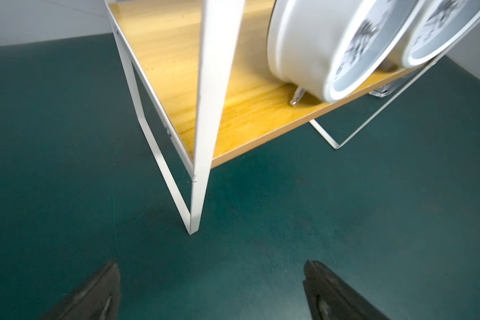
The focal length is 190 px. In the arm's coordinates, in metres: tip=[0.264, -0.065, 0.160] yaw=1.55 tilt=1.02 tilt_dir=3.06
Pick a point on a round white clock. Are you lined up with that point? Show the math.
Round white clock: pixel (331, 39)
Going straight down, the gripper lands at: (204, 282)
Error right in the picture ≈ 0.051 m
Error up in the picture ≈ 0.089 m
Picture right, in the arm's axes = (cos(yaw), sin(yaw)) = (cos(1.55), sin(1.55)) = (0.021, 1.000)
Picture up, in the arm's axes = (-sin(yaw), cos(yaw)) = (-1.000, 0.021)
Move = error right × picture right + error up × picture up = 0.051 × (0.021, 1.000) + 0.089 × (-1.000, 0.021) = (-0.088, 0.053) m
New position = tip + move = (0.264, -0.065) + (-0.088, 0.053) = (0.176, -0.012) m
Length of the move = √((-0.088)² + 0.053²) = 0.103 m
Lined up (within 0.02 m)? 0.103 ≥ 0.02, so no
